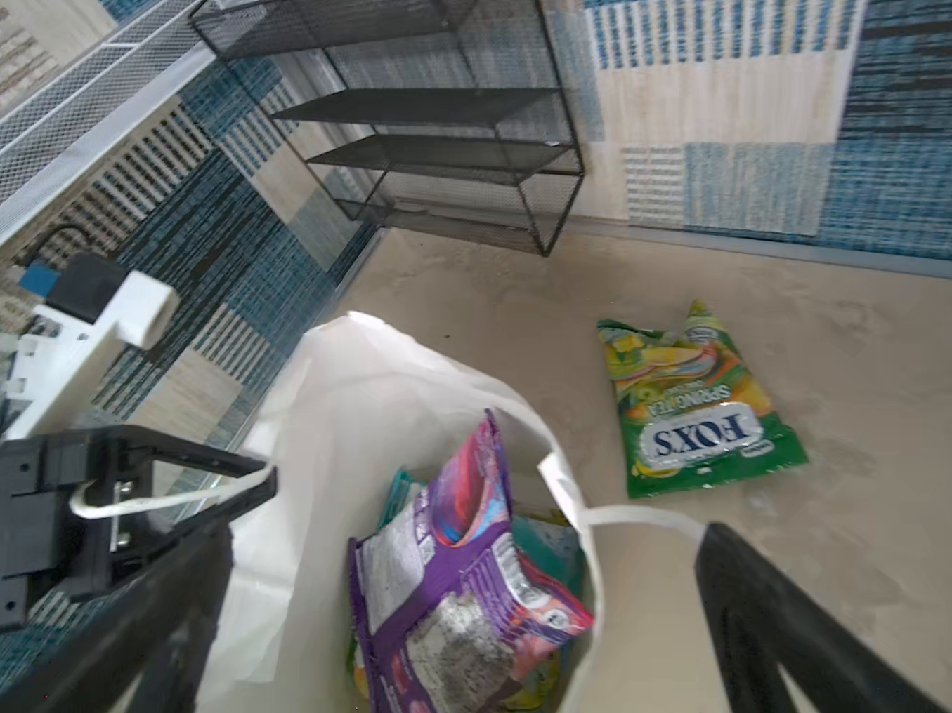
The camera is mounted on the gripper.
Does the purple packet near [459, 616] fail to be farther from the camera than the green packet near [707, 435]? -> Yes
Suppose the purple packet near [459, 616] leans over sideways onto the green packet near [707, 435]. Which side of the purple packet near [459, 616] should be propped, left or right, camera's view? -> Right
Panning a tight window horizontally from the purple packet near [459, 616] toward the green packet near [707, 435]: is that a pan to the right or left? -> Right
Moving your eyes downward from the top of the picture, which do you hit first: the green packet near [707, 435] or the purple packet near [459, 616]? -> The green packet
If they were exactly equal in size, which would fill less of the frame: the green packet near [707, 435] or the purple packet near [459, 616]? -> The green packet
